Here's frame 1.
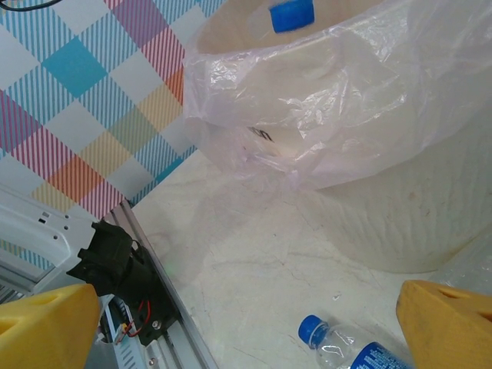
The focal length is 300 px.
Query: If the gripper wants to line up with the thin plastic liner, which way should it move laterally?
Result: right
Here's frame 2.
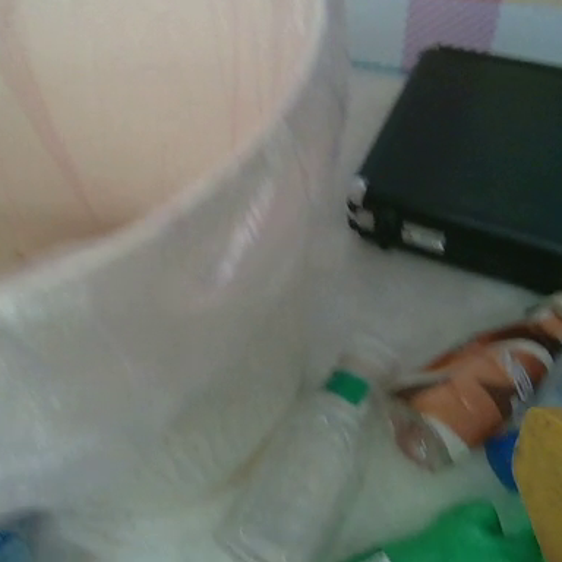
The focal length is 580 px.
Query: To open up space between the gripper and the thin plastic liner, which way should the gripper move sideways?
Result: right
